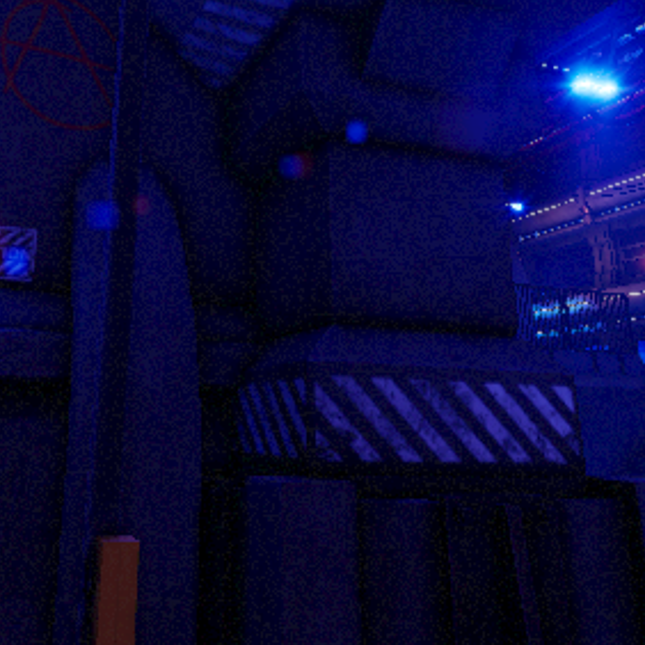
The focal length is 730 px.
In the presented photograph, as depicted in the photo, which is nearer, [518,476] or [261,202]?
[518,476]

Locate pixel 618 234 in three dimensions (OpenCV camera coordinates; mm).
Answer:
(12790, -4222, 34523)

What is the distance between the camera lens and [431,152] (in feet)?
26.0

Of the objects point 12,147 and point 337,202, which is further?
point 12,147

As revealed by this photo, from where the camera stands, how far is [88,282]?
7072mm

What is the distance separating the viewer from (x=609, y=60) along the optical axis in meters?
22.6

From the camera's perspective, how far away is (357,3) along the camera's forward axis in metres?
7.11

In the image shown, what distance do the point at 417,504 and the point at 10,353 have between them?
3.98 metres

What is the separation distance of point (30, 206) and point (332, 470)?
4.38 meters

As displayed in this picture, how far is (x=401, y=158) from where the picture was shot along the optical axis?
772cm

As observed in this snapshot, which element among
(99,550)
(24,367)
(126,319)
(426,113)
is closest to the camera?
(99,550)

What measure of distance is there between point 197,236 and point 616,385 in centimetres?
1750

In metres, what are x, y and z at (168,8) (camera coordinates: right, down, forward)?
(-1.90, -3.88, 8.35)

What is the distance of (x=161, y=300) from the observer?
7130mm

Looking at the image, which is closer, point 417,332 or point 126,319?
point 126,319

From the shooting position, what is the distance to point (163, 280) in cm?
730

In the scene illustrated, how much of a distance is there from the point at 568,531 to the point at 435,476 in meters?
1.15

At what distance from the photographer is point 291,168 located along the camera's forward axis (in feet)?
26.7

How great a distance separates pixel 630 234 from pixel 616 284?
7.51 feet

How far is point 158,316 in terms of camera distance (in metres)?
7.02

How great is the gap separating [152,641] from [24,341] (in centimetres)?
289

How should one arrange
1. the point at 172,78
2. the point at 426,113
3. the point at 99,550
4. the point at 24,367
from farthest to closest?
1. the point at 172,78
2. the point at 426,113
3. the point at 24,367
4. the point at 99,550

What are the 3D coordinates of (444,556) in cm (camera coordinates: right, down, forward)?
(90, 177, 644)
